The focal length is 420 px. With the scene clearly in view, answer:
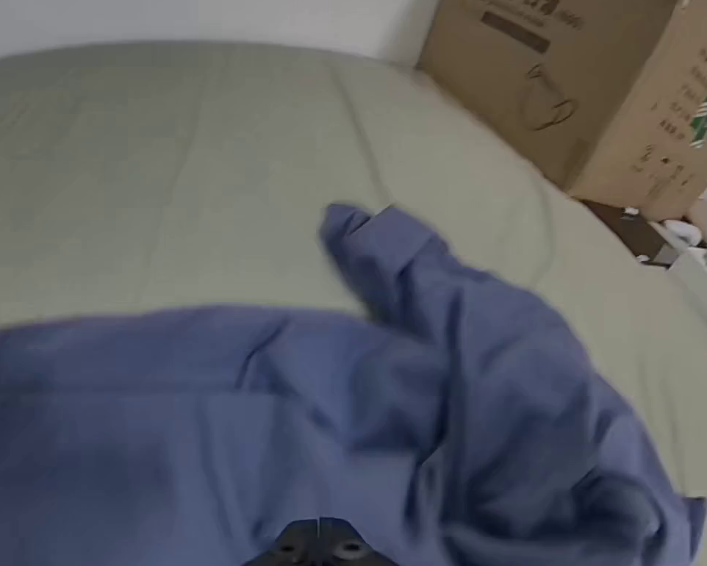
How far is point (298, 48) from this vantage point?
2.898 feet

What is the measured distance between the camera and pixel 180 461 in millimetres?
189

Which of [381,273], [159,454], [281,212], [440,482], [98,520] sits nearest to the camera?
[98,520]

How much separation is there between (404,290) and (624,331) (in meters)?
0.310

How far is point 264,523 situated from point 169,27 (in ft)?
3.163

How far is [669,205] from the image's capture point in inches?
31.74

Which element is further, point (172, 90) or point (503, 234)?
point (172, 90)

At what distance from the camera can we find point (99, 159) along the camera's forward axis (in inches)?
14.93

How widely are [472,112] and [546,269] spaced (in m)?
0.542

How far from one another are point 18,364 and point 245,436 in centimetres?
15.3

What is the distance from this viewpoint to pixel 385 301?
0.315 m

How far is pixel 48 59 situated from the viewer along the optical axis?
1.975ft

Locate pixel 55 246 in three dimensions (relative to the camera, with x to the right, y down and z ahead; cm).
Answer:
(-23.7, -3.8, 28.1)

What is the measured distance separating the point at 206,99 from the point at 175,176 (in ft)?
0.730

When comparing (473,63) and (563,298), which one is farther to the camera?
(473,63)

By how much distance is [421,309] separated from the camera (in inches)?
11.35

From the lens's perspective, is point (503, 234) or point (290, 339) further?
point (503, 234)

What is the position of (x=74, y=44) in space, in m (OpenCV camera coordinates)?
(-0.571, -0.544, 0.680)

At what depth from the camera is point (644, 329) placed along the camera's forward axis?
45.1 centimetres

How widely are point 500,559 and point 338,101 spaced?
25.61 inches

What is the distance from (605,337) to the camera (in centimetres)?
40.6

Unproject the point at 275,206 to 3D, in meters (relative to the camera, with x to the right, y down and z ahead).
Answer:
(-0.072, -0.073, 0.387)

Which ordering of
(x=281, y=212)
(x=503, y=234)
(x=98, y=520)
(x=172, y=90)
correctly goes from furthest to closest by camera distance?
(x=172, y=90), (x=503, y=234), (x=281, y=212), (x=98, y=520)
